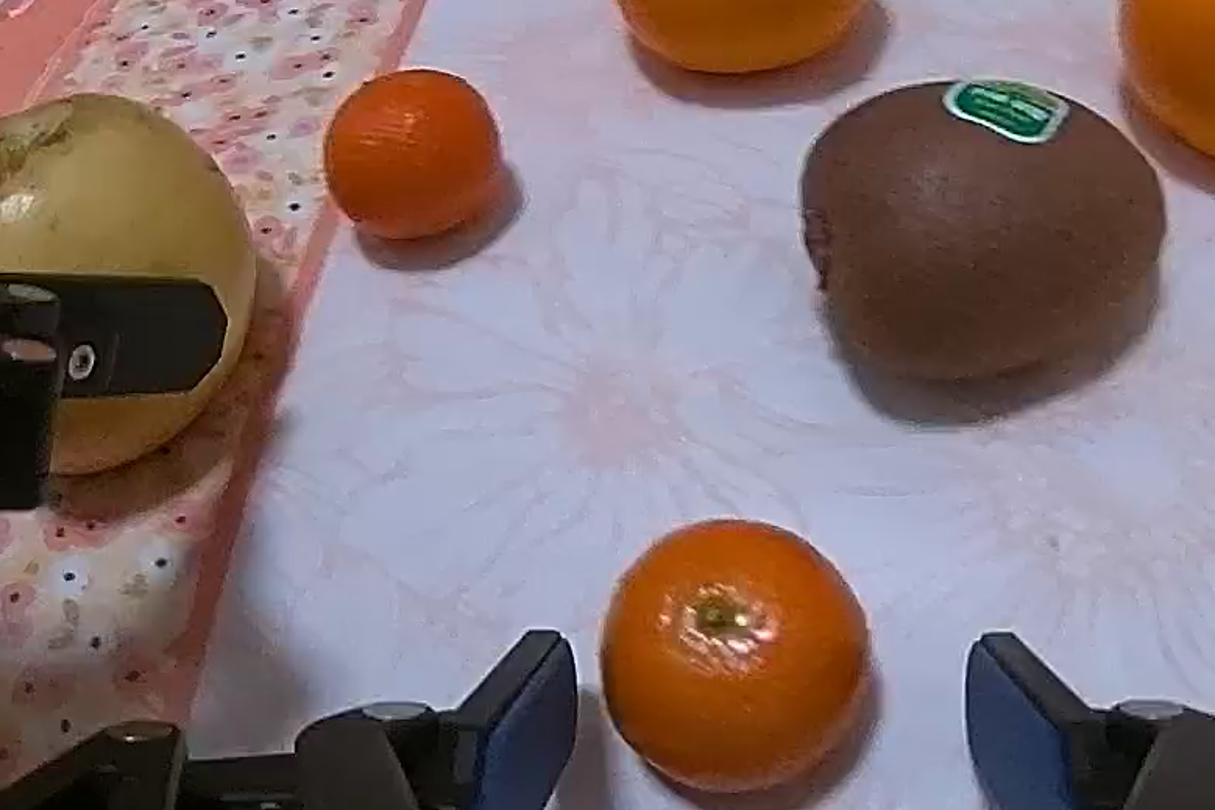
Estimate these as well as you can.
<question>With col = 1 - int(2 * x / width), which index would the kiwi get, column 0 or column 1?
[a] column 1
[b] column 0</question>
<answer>[b]</answer>
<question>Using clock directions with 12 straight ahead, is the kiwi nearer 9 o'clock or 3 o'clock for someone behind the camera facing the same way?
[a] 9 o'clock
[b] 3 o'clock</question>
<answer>[b]</answer>
